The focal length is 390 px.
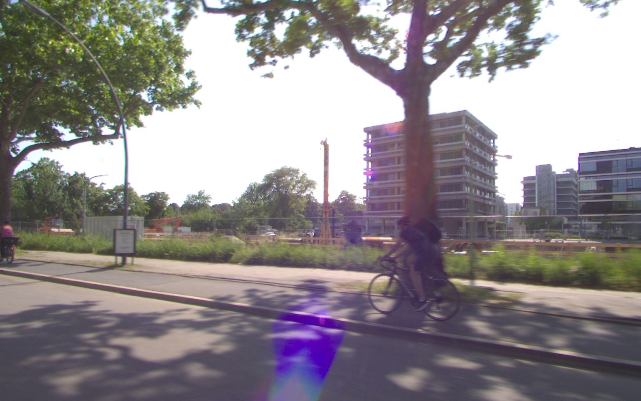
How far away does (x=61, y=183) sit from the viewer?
248 ft

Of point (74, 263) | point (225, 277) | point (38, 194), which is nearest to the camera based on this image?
point (225, 277)

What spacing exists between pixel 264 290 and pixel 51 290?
5.78 m

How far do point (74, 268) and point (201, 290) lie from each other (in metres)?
7.87

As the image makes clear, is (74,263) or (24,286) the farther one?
(74,263)

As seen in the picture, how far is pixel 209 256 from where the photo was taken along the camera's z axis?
56.6 feet

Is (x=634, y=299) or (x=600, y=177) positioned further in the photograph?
(x=600, y=177)

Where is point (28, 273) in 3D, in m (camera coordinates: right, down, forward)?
(-9.70, 2.36, 13.60)

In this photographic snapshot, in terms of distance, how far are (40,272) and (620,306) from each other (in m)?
16.6

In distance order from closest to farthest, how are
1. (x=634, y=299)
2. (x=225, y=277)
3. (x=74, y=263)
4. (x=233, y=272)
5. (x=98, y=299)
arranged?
(x=634, y=299), (x=98, y=299), (x=225, y=277), (x=233, y=272), (x=74, y=263)

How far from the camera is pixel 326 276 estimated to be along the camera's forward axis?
38.8 ft

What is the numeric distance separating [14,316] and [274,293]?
4.76 meters

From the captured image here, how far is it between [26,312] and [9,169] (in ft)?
64.7

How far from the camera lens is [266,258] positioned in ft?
50.4

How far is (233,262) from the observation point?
646 inches

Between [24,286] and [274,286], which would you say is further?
[24,286]

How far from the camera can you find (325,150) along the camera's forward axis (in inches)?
2640

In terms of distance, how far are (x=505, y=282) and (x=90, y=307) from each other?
986 centimetres

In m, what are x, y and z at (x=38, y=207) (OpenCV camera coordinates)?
(-45.52, 1.13, 66.40)

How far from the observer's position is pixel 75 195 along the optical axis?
240 ft

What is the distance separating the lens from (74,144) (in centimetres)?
2387

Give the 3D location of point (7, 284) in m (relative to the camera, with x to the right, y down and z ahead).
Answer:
(-8.95, 2.32, 11.71)

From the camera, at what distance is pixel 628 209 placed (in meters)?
71.6
